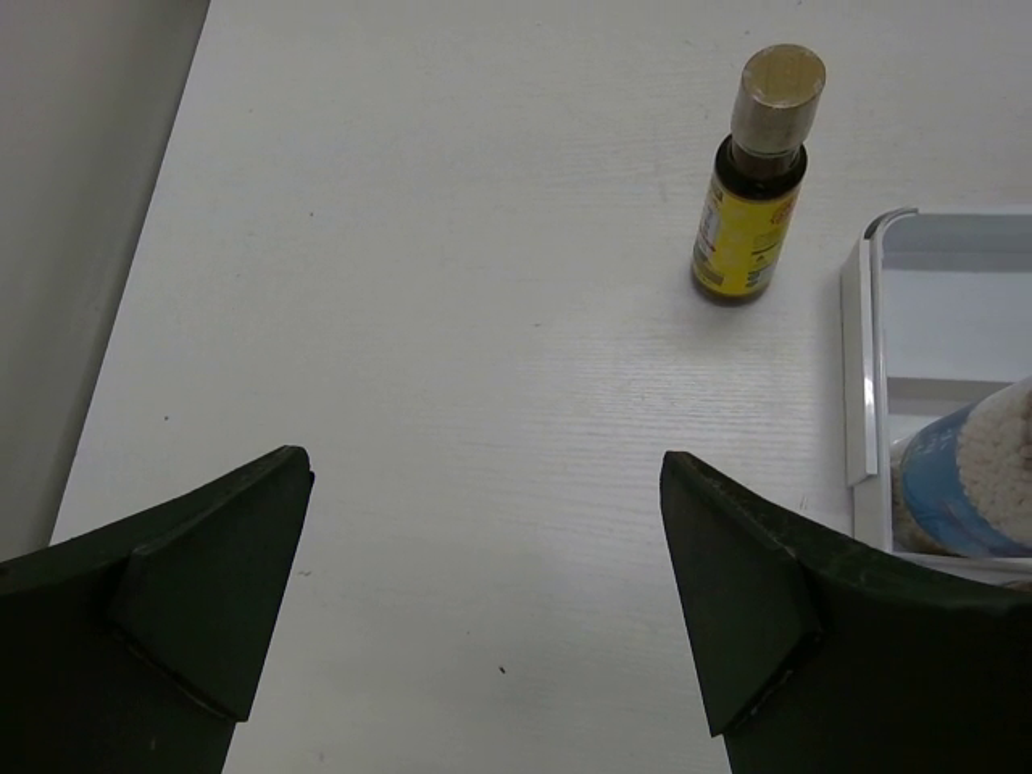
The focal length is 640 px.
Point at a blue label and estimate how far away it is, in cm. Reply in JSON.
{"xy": [937, 500], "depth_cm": 23.8}
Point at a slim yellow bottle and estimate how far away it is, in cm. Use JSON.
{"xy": [761, 160], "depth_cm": 24.4}
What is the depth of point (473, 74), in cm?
43.9
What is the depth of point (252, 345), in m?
0.413
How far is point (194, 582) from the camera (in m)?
0.098
